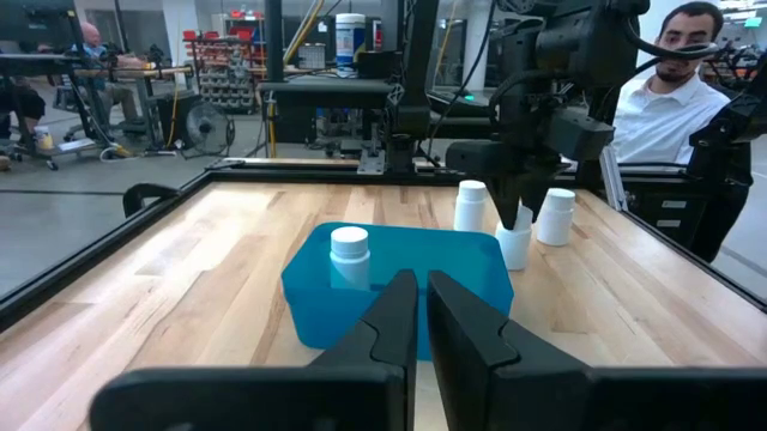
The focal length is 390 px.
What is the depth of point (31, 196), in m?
2.652
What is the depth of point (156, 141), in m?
3.483
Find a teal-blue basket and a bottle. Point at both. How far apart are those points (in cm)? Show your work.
Teal-blue basket: pixel (424, 250), depth ~ 41.9 cm
Bottle: pixel (350, 253), depth ~ 37.3 cm
Gap in the image plane ~ 7.6 cm
Depth gap = 41.9 - 37.3 = 4.6 cm
Straight-line distance = sqrt(gap in the image plane**2 + depth gap**2) = sqrt(7.6**2 + 4.6**2) = 8.9 cm
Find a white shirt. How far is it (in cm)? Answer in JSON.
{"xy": [659, 119], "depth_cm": 112.0}
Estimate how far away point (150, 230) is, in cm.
57.1
